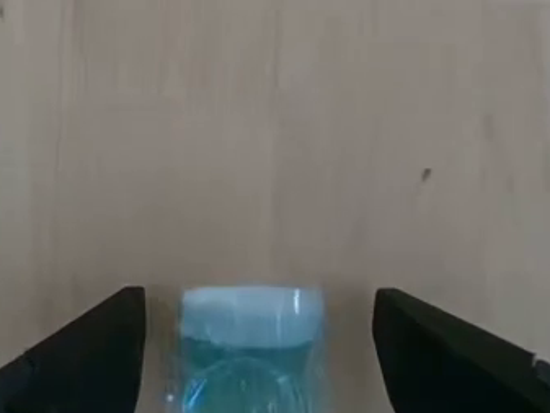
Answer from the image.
Tell me the distance from the viewpoint to the pale green bottle at (x=248, y=395). (Unit: centimetres) Use a full sentence.
Answer:
The distance from the camera to the pale green bottle at (x=248, y=395) is 11.1 cm.
The surface at (x=226, y=8) is how far from the camera in centimetres? Use a full sentence.
Answer:
The distance from the camera to the surface at (x=226, y=8) is 12.2 cm.
Estimate how far the pale green bottle at (x=248, y=395) lies from the surface at (x=263, y=278) in the physical scene. (Unit: centimetres) Use a full sentence.
Answer:
A string stretched from the surface at (x=263, y=278) to the pale green bottle at (x=248, y=395) would measure 2.5 cm.
What distance separates the surface at (x=490, y=30) from the camera in centimetres? Tell me briefly.
Answer:
The surface at (x=490, y=30) sits 13.3 cm from the camera.
How far off is the surface at (x=490, y=30) from the surface at (x=261, y=36) in centimetres? Use a full sentence.
Answer:
The segment joining the surface at (x=261, y=36) and the surface at (x=490, y=30) has a length of 5.4 cm.
